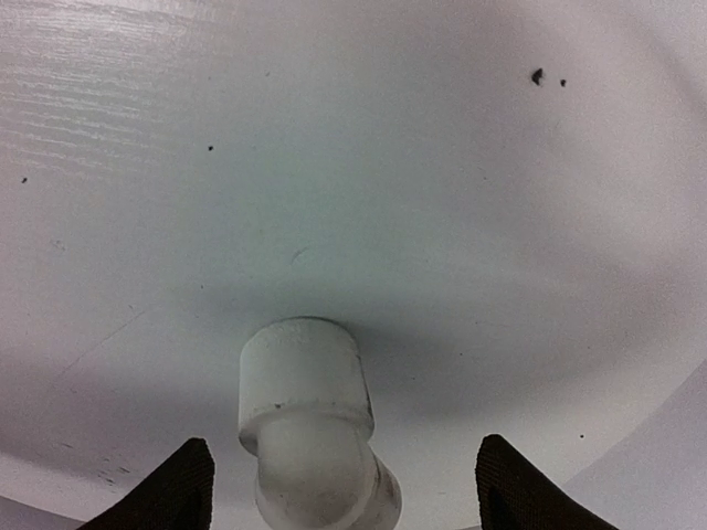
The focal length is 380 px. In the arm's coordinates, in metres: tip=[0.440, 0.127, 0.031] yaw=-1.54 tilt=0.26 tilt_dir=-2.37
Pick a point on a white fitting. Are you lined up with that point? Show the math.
White fitting: at (305, 420)
Spot straight below the gripper: (353, 455)
Error right in the picture ~ -0.011 m
Error up in the picture ~ 0.020 m
Picture right, in the arm's axes = (cos(yaw), sin(yaw)) = (cos(-1.54), sin(-1.54)) = (0.031, -1.000)
Picture up, in the arm's axes = (-sin(yaw), cos(yaw)) = (1.000, 0.031)
Move = error right * picture right + error up * picture up = -0.011 * (0.031, -1.000) + 0.020 * (1.000, 0.031) = (0.020, 0.012) m
Goal = tip + move = (0.440, 0.127) + (0.020, 0.012) = (0.460, 0.139) m
Distance to move = sqrt(0.020**2 + 0.012**2) = 0.023 m
Lined up (within 0.02 m)? 0.023 >= 0.02, so no
